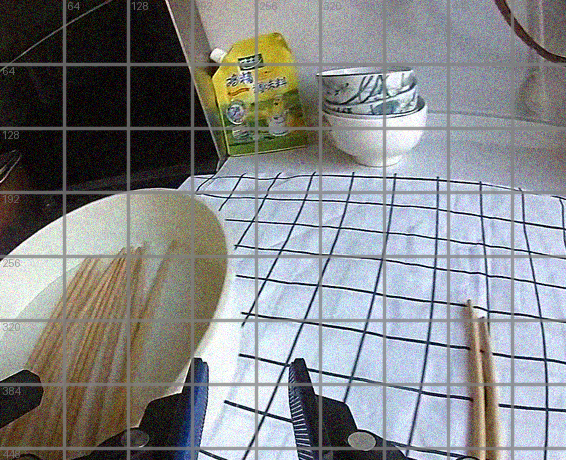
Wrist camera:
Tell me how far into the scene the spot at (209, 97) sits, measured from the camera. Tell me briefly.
I'd estimate 49.1 cm.
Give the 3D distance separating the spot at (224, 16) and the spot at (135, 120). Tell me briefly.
Around 20.4 cm, point to point.
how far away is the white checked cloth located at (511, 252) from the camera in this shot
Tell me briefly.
The camera is 28.1 cm from the white checked cloth located at (511, 252).
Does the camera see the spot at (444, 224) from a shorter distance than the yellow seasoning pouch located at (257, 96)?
Yes.
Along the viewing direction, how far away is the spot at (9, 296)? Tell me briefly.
Looks like 29.2 cm.
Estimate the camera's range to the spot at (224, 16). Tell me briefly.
Around 45.7 cm.
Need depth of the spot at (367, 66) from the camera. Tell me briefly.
Depth: 46.0 cm.
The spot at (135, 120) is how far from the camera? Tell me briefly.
Approximately 50.2 cm.
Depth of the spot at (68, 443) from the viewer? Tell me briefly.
It's about 17.6 cm away.
